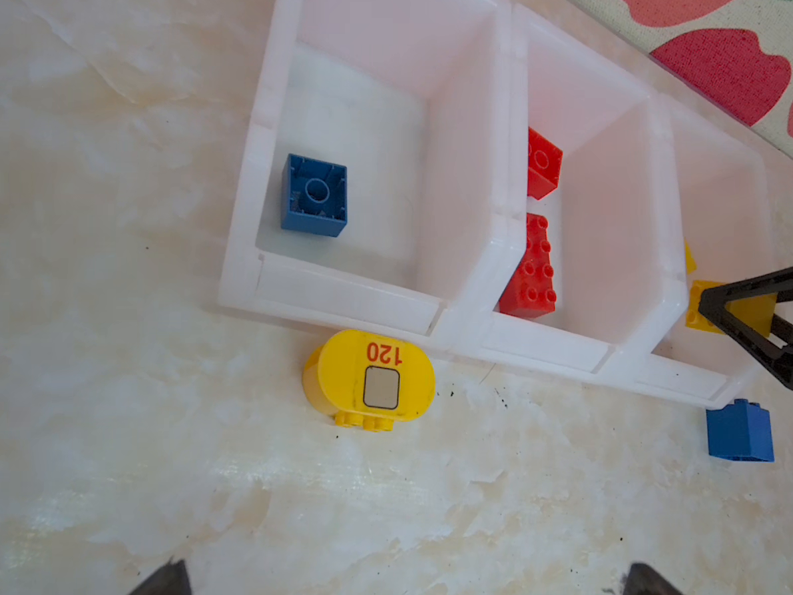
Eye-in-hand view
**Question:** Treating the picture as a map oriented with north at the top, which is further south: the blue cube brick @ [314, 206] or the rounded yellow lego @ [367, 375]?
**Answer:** The rounded yellow lego

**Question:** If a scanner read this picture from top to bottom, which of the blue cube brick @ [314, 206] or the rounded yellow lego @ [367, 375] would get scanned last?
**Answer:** The rounded yellow lego

